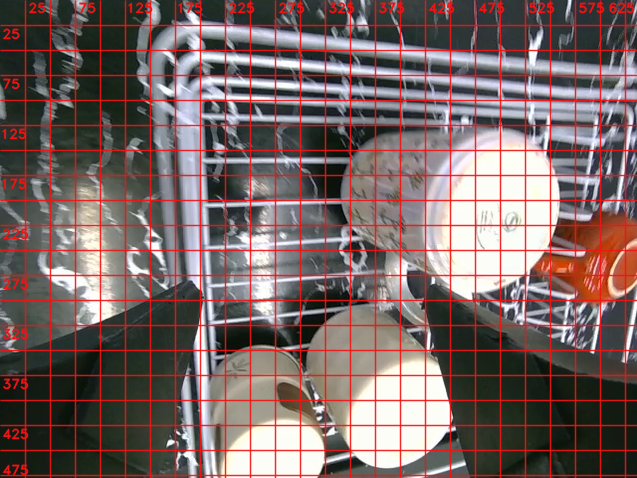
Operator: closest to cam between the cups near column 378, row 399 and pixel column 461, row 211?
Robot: pixel column 461, row 211
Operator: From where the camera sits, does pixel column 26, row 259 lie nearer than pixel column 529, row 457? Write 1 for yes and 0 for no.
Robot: 0
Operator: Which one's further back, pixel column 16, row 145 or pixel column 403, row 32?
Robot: pixel column 403, row 32
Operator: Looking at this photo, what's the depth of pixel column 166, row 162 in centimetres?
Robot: 27.6
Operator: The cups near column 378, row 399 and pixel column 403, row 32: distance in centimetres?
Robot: 28.1
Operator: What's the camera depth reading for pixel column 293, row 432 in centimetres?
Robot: 23.2
